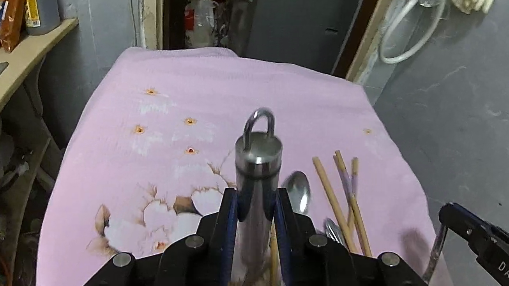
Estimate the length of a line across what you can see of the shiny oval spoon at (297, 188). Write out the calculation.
True span: about 4.5 cm
Endpoints: (290, 173), (307, 211)
Span in pixels = sqrt((307 - 290)^2 + (211 - 173)^2) = 42 px
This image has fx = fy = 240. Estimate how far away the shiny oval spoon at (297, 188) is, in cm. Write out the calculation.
Distance from the camera = focal length * true span / span in pixels = 240 * 4.5 / 42 = 25.7 cm
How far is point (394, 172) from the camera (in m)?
0.31
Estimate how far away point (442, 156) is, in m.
0.55
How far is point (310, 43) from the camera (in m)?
1.07
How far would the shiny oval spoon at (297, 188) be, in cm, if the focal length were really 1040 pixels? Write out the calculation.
Distance from the camera = focal length * true span / span in pixels = 1040 * 4.5 / 42 = 111.4 cm
